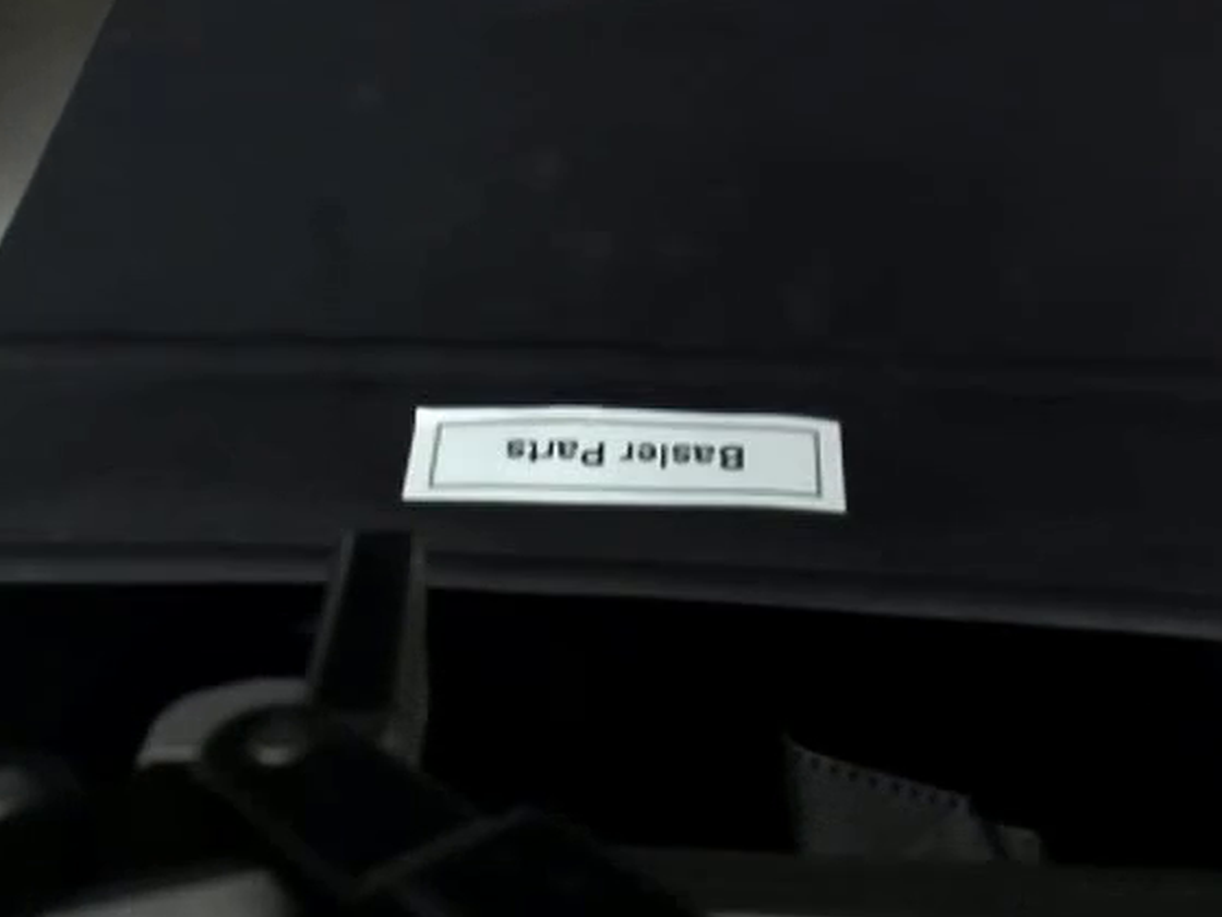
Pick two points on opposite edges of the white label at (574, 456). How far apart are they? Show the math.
Real span ~ 8.9 cm
Endpoints: (410, 452), (844, 463)
Span in the image = sqrt((844 - 410)**2 + (463 - 452)**2) = 434 px
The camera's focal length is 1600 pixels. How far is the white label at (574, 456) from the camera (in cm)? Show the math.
Distance = focal length * real span / span in the image = 1600 * 8.9 / 434 = 32.8 cm
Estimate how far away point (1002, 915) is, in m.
0.346
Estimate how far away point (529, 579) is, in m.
0.311
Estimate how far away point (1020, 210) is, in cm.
37.9
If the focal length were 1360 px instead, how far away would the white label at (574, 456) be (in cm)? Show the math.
Distance = focal length * real span / span in the image = 1360 * 8.9 / 434 = 27.9 cm
